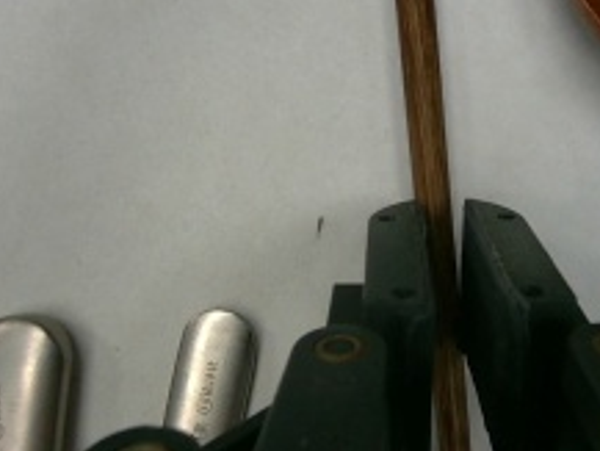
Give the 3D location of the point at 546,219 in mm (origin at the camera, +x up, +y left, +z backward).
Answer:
(1, -46, -107)

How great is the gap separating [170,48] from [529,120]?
0.07 metres

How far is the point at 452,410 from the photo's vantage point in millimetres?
94

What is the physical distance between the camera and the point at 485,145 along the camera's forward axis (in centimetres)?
10.8

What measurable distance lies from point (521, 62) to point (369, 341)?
2.64 inches

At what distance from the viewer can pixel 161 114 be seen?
114 millimetres

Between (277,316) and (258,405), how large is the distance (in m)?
0.02

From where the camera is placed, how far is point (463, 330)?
91 millimetres

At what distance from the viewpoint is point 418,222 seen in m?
0.09

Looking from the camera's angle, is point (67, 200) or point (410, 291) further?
point (67, 200)

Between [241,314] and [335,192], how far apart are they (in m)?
0.03

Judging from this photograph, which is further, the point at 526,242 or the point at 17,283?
the point at 17,283

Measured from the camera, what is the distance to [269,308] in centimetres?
11.2

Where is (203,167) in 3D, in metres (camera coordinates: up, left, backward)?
(0.011, 0.017, -0.113)

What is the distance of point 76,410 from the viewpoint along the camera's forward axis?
11.5 cm

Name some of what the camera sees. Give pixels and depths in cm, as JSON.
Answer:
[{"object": "brown chopstick", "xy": [421, 87], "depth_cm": 10.8}]

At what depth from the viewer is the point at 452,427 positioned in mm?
95

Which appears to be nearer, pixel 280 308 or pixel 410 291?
pixel 410 291
